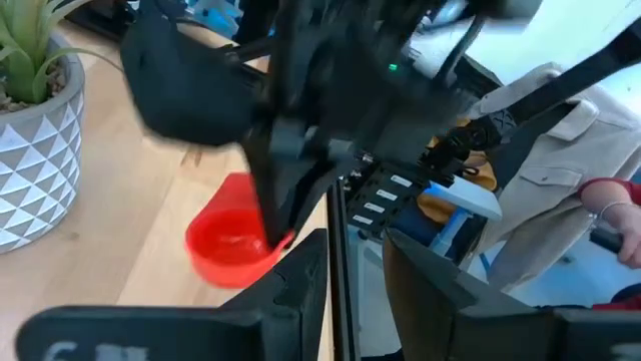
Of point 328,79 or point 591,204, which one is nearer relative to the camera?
point 328,79

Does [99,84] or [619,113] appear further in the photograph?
[619,113]

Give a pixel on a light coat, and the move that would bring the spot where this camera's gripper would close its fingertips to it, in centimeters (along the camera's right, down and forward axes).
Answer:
[561, 171], offset (64.8, -5.3, 77.8)

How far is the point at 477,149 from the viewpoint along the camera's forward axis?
0.603 metres

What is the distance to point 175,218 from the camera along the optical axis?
0.321 meters

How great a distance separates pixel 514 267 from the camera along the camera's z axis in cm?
104.0

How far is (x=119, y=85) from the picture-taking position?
0.411 metres

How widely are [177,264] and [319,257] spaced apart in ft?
0.824

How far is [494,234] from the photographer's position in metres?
1.007

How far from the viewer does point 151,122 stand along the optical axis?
143mm

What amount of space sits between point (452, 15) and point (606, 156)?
994 mm

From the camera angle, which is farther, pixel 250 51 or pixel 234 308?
pixel 250 51

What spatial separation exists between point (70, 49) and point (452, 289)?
10.01 inches

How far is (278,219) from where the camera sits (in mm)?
215

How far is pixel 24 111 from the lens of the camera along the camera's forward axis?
6.89 inches

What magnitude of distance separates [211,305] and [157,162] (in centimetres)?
17.3

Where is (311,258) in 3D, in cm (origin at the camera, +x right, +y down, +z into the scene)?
(-0.3, 1.8, 8.1)

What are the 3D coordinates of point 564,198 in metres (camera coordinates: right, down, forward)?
(0.668, 0.038, 0.889)
